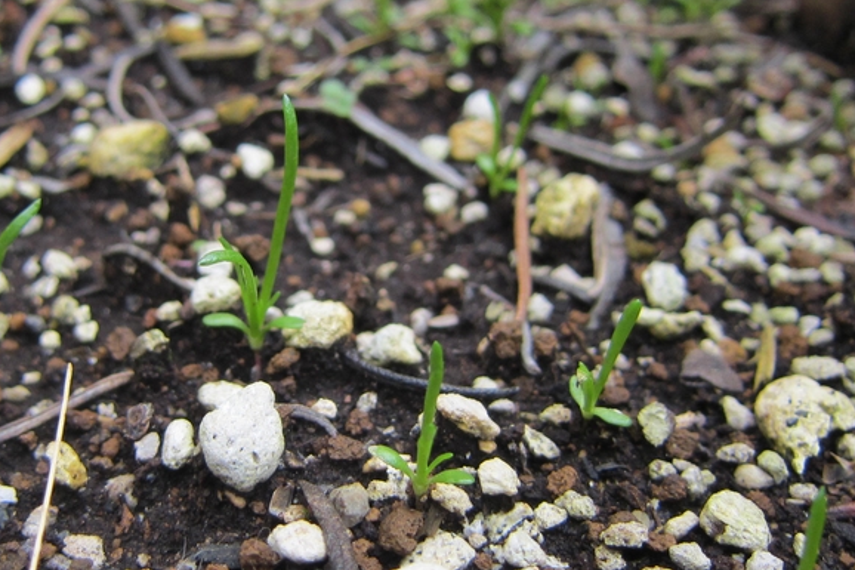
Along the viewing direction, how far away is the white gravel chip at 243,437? 0.100 m
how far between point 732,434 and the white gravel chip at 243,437 0.049 m
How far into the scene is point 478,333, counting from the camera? 0.117 m
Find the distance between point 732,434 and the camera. 0.109 m
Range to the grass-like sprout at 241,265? 0.102 m
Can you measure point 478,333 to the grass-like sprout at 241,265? 0.030 m
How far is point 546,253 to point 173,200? 0.044 m
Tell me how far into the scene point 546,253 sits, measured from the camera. 0.127 m
